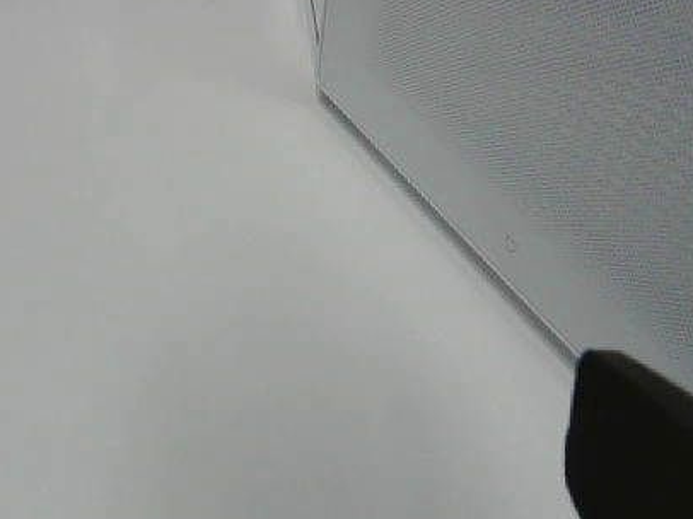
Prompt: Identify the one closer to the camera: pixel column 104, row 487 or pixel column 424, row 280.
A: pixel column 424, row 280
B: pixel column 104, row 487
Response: B

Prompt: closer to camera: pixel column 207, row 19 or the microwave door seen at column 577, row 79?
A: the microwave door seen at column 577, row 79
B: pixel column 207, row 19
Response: A

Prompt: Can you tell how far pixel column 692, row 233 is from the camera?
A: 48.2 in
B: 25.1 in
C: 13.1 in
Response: C

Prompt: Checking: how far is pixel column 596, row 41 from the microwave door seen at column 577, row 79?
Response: 0.8 in

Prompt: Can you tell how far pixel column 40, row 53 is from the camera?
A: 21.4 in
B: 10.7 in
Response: A

